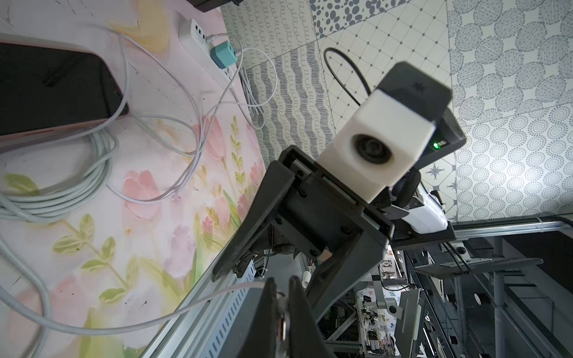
gap between jaw tips and the phone?
27.6 cm
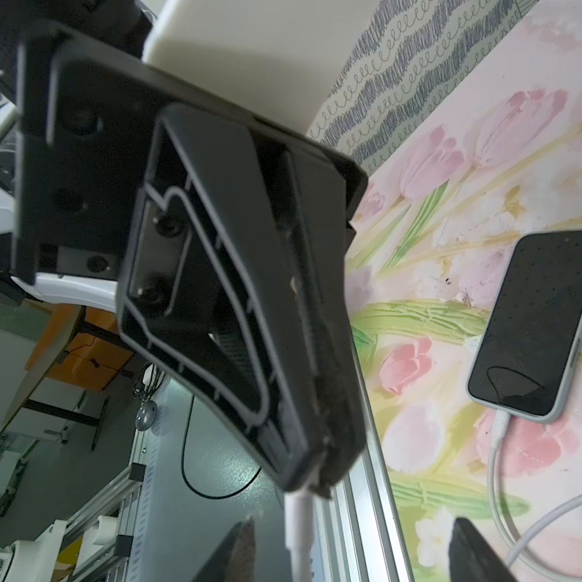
gap between jaw tips and the phone?
26.0 cm
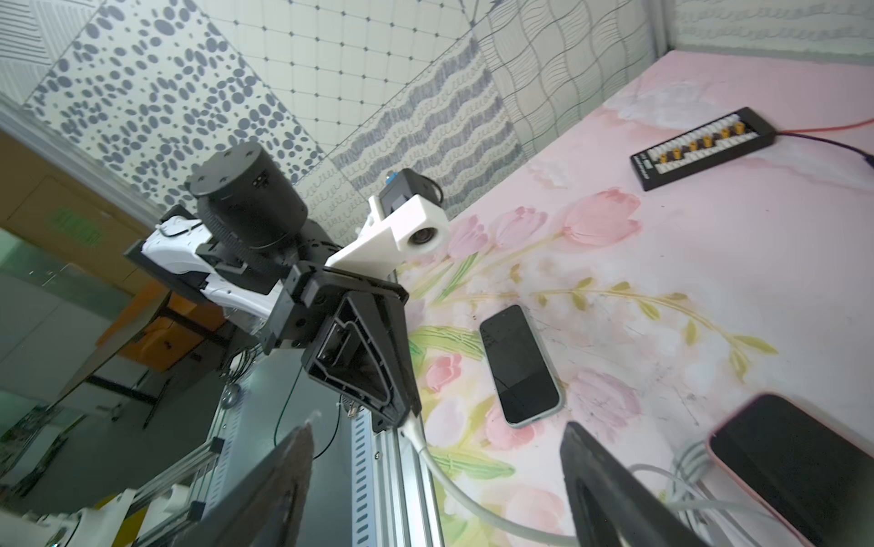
gap between jaw tips and the pink-cased phone?
28.8 cm
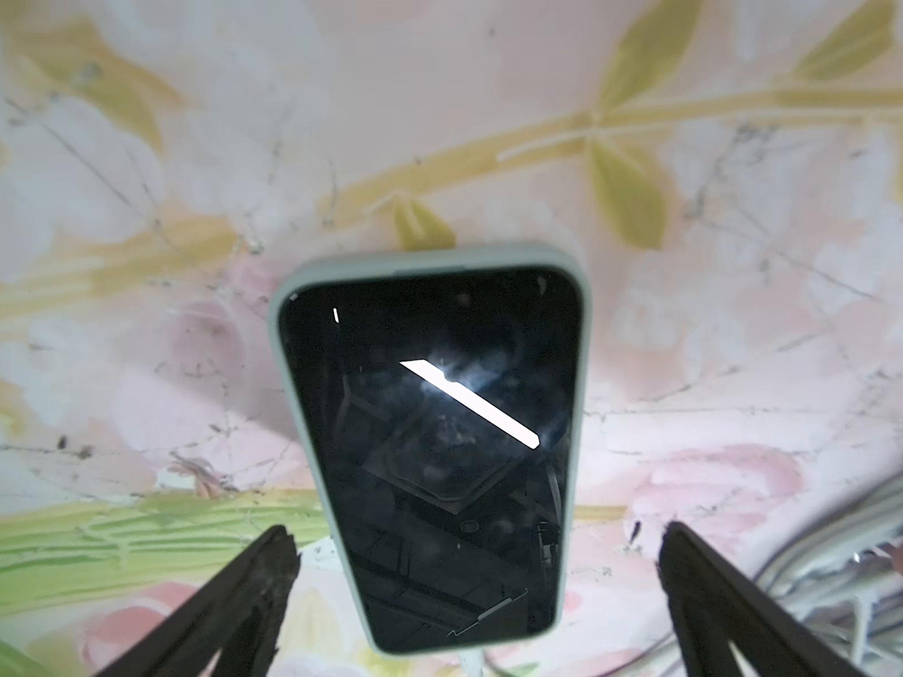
gap between jaw tips and the phone seen at [433, 348]?
4.8 cm
